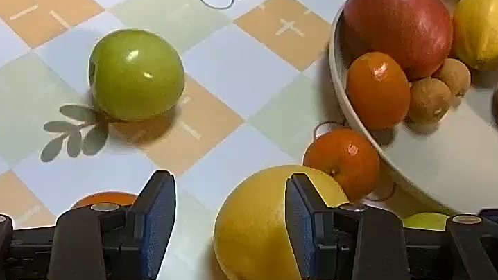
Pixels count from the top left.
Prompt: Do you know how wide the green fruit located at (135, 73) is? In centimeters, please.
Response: 4.5

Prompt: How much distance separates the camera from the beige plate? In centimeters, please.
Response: 28.7

